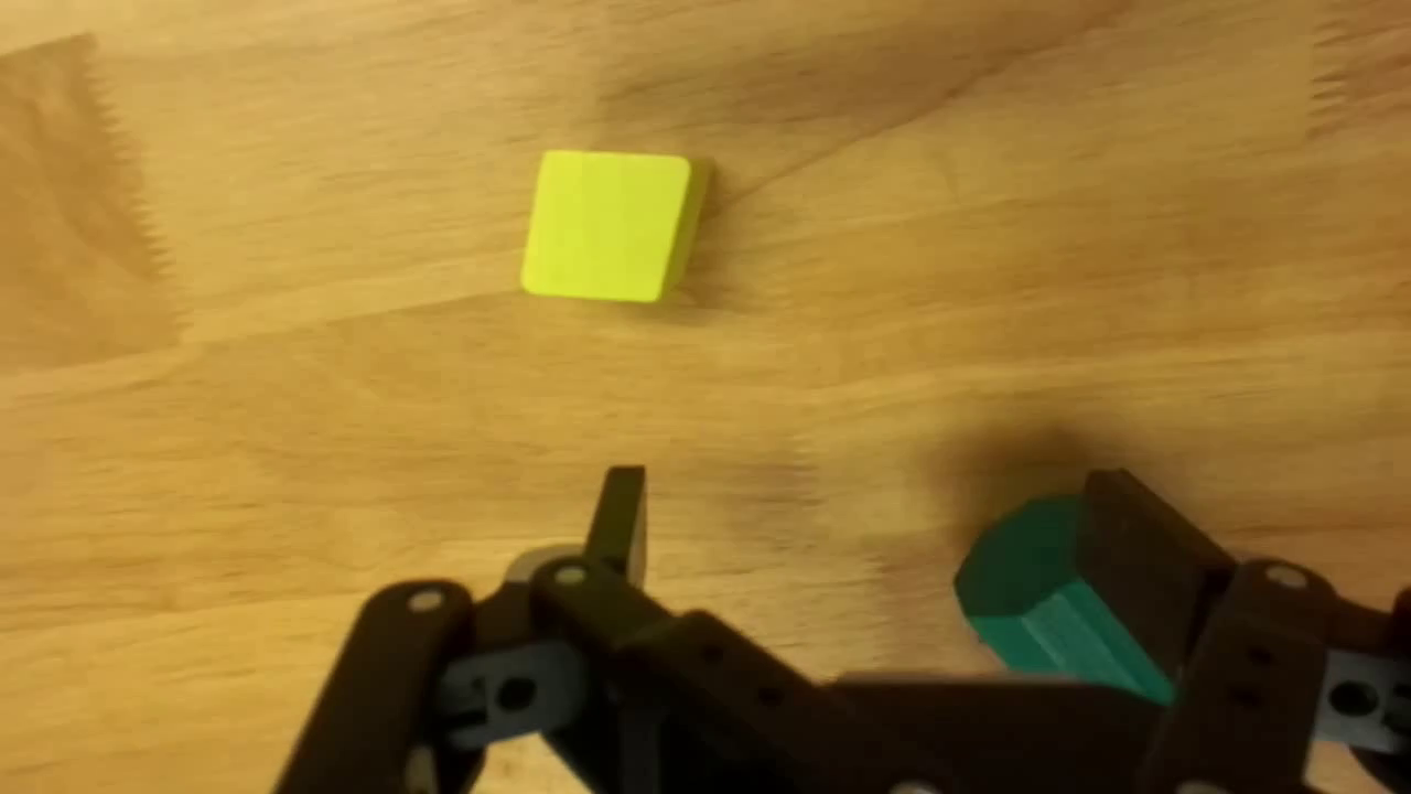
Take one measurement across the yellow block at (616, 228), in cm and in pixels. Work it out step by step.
Actual span ≈ 2.9 cm
Edge pixels: (610, 300), (623, 152)
Span in pixels = √((623 - 610)² + (300 - 152)²) = 149 px
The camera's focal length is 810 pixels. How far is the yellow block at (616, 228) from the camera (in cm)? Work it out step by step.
Distance from the camera = focal length × actual span / span in pixels = 810 × 2.9 / 149 = 15.8 cm
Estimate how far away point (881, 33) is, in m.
0.17
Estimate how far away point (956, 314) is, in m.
0.19
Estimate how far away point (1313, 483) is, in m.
0.19
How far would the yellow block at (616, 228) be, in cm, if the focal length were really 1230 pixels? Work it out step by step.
Distance from the camera = focal length × actual span / span in pixels = 1230 × 2.9 / 149 = 23.9 cm
